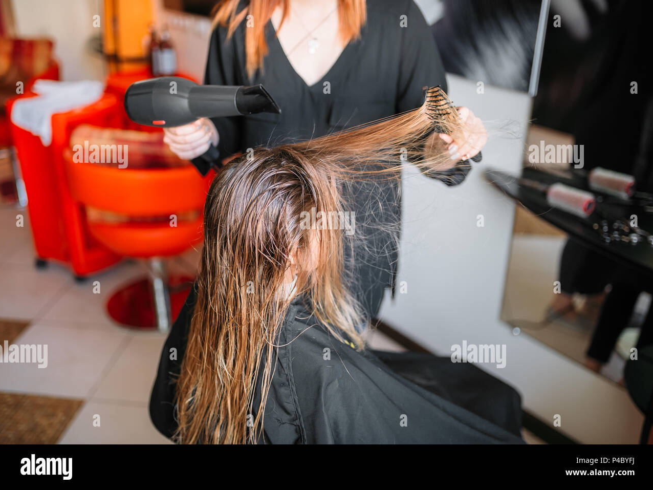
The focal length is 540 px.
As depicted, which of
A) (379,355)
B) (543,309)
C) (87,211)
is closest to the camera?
(379,355)

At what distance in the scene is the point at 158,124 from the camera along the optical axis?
40.2 inches

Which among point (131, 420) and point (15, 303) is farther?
point (15, 303)

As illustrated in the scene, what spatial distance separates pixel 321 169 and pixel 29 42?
312cm

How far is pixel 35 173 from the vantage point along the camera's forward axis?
7.96 ft

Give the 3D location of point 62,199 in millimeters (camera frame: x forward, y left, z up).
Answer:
(2401, 1180, 201)

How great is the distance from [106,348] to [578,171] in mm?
1814

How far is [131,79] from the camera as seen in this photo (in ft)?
8.99

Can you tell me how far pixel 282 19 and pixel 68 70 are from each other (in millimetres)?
3322

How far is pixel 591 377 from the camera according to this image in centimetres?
161

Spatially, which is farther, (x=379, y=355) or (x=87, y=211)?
(x=87, y=211)

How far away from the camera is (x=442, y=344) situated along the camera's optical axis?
2040 millimetres

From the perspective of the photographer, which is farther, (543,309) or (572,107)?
(543,309)

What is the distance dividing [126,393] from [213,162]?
42.7 inches

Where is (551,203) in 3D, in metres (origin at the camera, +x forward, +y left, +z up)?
(1.41, -0.59, 0.11)

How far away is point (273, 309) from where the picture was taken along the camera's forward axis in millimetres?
940

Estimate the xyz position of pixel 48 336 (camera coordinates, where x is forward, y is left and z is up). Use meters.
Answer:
(2.20, 1.14, -0.38)

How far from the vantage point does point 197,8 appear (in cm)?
259

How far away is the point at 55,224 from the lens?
2.55 metres

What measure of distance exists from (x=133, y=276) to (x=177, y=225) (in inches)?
30.7

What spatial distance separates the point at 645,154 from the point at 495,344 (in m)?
0.80

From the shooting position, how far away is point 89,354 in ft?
6.93

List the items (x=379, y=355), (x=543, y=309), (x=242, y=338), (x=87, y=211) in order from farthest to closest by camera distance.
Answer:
(x=87, y=211), (x=543, y=309), (x=379, y=355), (x=242, y=338)
